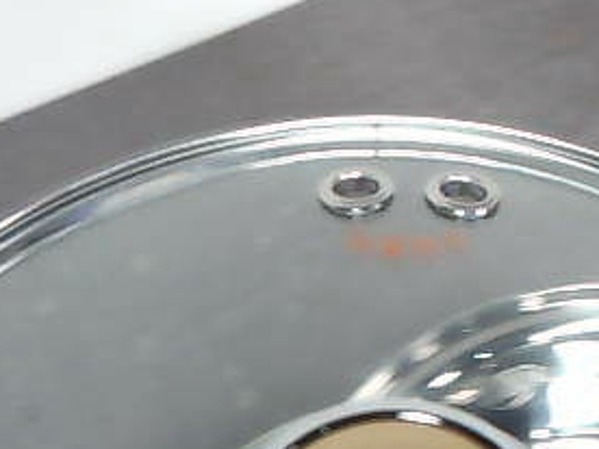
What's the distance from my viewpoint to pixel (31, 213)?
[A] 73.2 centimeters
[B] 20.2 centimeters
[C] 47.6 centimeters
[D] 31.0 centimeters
[B]

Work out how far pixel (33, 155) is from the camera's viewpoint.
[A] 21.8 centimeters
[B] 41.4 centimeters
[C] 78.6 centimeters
[C]

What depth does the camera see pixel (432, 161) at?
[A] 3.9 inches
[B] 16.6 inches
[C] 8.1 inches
[C]

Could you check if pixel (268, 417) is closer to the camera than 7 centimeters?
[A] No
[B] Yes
[A]

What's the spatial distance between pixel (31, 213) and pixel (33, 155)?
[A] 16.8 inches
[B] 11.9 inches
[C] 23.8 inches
[C]

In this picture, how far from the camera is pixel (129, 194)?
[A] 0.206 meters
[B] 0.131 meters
[A]

